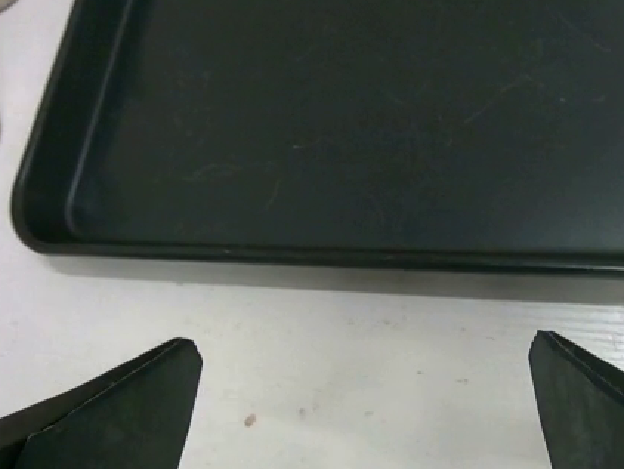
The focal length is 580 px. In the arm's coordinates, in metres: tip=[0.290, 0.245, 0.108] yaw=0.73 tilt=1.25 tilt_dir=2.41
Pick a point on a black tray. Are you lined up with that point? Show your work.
Black tray: pixel (496, 90)
Where the gripper would land, going straight down: (445, 397)
Offset right in the picture ≈ 0.032 m
Offset up in the picture ≈ 0.132 m
Picture right, in the arm's axes = (cos(yaw), sin(yaw)) = (cos(0.73), sin(0.73)) = (0.745, 0.667)
Picture up, in the arm's axes = (-sin(yaw), cos(yaw)) = (-0.667, 0.745)
Move = offset right * picture right + offset up * picture up = 0.032 * (0.745, 0.667) + 0.132 * (-0.667, 0.745) = (-0.064, 0.120) m
Target = tip + move = (0.290, 0.245) + (-0.064, 0.120) = (0.226, 0.365) m
Distance to move = sqrt((-0.064)^2 + 0.120^2) = 0.136 m
Lined up (within 0.02 m)? 0.136 >= 0.02, so no
